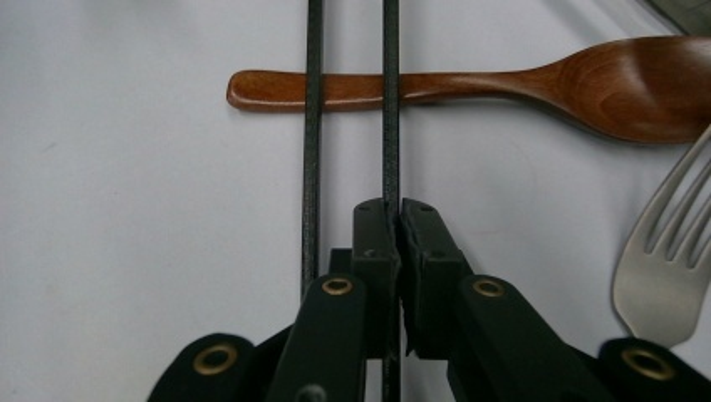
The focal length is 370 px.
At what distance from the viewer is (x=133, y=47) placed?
15.9cm

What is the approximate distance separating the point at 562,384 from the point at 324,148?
105mm

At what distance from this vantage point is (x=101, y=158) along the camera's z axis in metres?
0.141

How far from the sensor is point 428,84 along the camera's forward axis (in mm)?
127

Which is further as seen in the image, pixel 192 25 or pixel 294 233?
pixel 192 25

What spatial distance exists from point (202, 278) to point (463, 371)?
91mm

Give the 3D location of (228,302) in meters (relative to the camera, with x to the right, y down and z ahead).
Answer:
(-0.041, 0.033, 0.118)

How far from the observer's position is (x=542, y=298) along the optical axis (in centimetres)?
11.1

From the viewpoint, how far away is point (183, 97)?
14.8cm

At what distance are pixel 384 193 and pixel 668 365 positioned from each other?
69mm

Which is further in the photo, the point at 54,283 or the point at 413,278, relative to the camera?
the point at 54,283

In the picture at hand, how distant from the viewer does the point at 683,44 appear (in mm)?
119

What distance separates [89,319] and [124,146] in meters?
0.065

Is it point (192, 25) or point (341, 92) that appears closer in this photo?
point (341, 92)

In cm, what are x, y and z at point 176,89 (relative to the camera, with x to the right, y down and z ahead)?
(-7.3, -4.6, 15.0)

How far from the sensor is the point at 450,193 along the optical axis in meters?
0.124

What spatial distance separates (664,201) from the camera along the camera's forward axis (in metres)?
0.115
